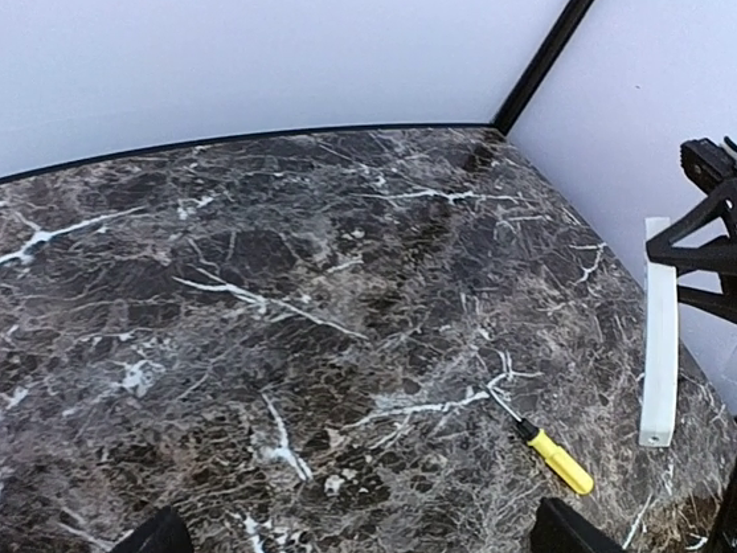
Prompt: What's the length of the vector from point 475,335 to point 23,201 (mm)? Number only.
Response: 458

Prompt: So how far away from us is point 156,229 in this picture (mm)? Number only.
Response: 375

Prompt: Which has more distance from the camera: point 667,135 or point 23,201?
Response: point 667,135

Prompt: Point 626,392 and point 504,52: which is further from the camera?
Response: point 504,52

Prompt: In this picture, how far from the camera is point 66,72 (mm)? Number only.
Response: 330

